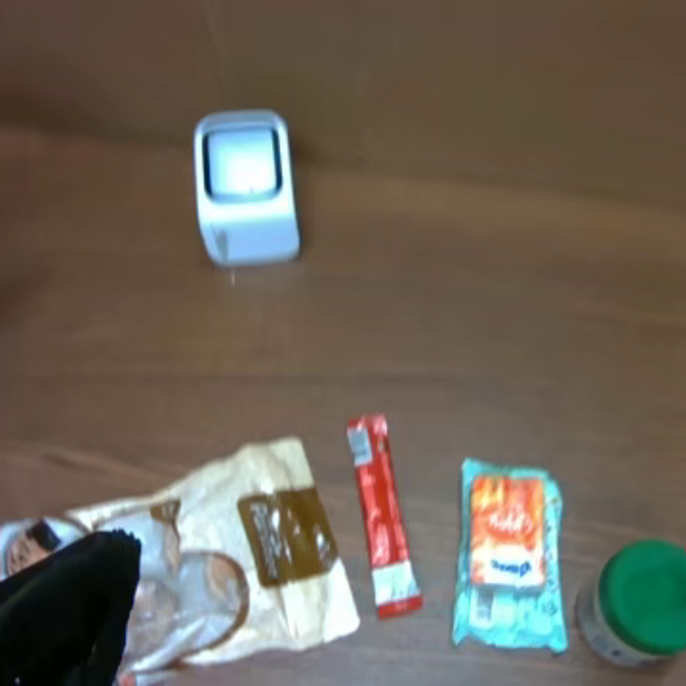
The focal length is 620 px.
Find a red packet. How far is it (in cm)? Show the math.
Position in the image: (395, 589)
Opposite edges: (361, 418), (401, 614)
Span in pixels = √((401 − 361)² + (614 − 418)²) = 200 px
True span ≈ 15.6 cm
Distance from the camera = focal length × true span / span in pixels = 620 × 15.6 / 200 = 48.4 cm
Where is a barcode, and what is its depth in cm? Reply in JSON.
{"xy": [357, 435], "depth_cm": 51.2}
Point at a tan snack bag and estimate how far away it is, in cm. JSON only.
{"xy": [242, 591], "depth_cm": 42.4}
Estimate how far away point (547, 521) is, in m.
0.441
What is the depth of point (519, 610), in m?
0.425
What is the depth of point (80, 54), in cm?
63.9
